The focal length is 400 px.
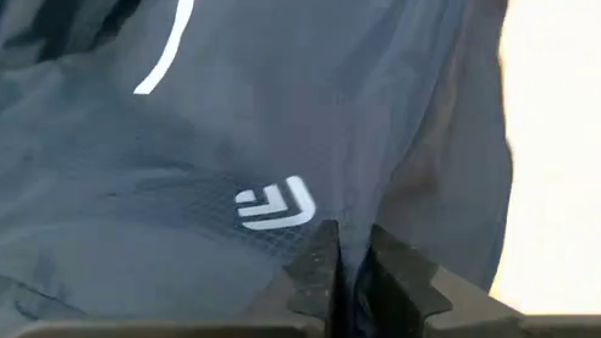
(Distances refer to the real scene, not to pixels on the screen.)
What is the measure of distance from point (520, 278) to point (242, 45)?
0.690 feet

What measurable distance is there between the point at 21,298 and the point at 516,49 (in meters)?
0.331

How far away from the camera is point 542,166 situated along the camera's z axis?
24.1cm

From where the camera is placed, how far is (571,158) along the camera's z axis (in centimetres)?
23.9

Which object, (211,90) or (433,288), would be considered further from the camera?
(211,90)

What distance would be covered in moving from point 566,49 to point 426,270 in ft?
0.867

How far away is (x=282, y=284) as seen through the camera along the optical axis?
67 millimetres

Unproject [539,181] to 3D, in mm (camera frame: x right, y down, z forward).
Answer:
(149, 8, 240)

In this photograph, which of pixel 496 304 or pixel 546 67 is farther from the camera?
pixel 546 67

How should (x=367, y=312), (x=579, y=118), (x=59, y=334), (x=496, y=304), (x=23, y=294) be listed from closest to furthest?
(x=59, y=334)
(x=496, y=304)
(x=367, y=312)
(x=23, y=294)
(x=579, y=118)

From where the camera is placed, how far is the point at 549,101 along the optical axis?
0.252m

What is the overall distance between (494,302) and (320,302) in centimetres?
2.8

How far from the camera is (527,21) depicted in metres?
0.271

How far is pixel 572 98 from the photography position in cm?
24.9

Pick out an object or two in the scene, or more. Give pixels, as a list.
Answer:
- small white logo (276, 204)

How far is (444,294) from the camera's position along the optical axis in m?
0.063

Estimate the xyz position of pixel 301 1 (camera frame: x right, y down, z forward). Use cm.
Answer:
(0.1, -9.3, 22.1)

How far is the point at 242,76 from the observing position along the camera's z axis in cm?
21.9
